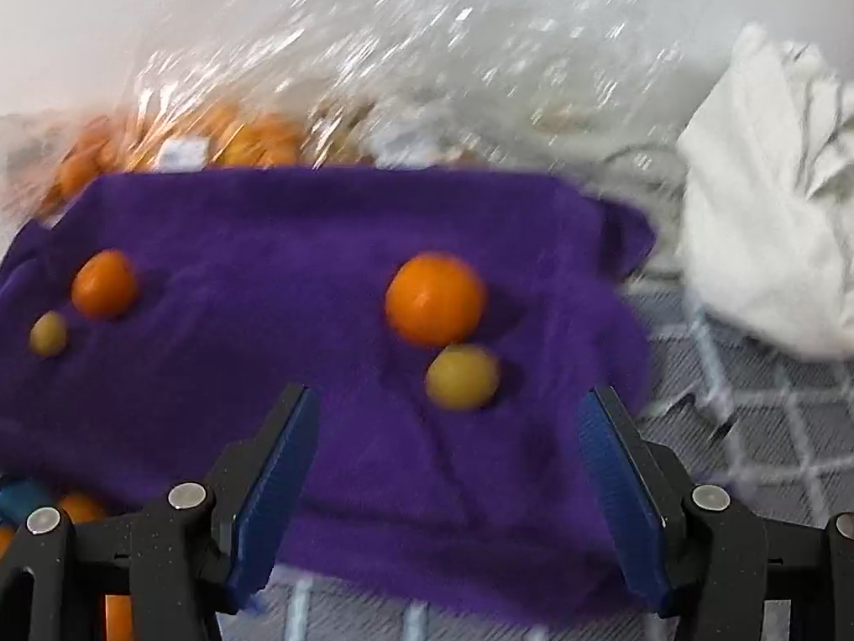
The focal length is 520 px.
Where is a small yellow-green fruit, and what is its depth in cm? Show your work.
Position in the image: (463, 375)
Edges: (426, 377), (499, 377)
Size in pixels = 499 - 426 = 73 px
Actual size ≈ 2.9 cm
Distance from the camera = focal length × actual size / size in pixels = 520 × 2.9 / 73 = 20.7 cm
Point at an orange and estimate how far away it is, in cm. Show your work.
Position in the image: (436, 295)
Edges: (412, 342), (459, 259)
Size in pixels = √((459 - 412)² + (342 - 259)²) = 95 px
Actual size ≈ 4.2 cm
Distance from the camera = focal length × actual size / size in pixels = 520 × 4.2 / 95 = 23.0 cm
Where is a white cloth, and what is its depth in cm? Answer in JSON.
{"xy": [785, 242], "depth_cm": 19.6}
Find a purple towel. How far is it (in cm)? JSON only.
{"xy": [268, 272], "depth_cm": 28.0}
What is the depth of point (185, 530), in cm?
6.0
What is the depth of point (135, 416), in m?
0.21
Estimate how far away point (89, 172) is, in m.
0.36
